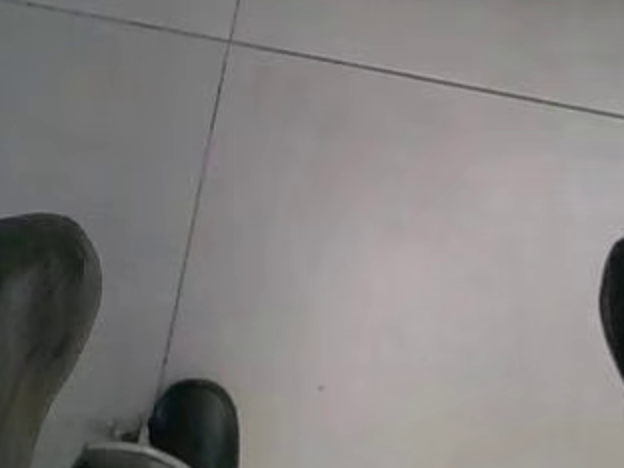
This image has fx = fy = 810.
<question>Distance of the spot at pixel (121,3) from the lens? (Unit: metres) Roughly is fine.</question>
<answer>0.64 metres</answer>
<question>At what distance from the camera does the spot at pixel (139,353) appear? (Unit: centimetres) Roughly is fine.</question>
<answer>63 centimetres</answer>
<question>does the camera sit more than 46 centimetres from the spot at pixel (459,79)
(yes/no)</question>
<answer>yes</answer>
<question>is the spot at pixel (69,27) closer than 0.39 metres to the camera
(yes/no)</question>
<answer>no</answer>
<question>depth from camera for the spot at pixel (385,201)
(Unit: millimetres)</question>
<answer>640 millimetres</answer>
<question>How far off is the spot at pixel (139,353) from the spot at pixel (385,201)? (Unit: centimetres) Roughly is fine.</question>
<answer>23 centimetres</answer>
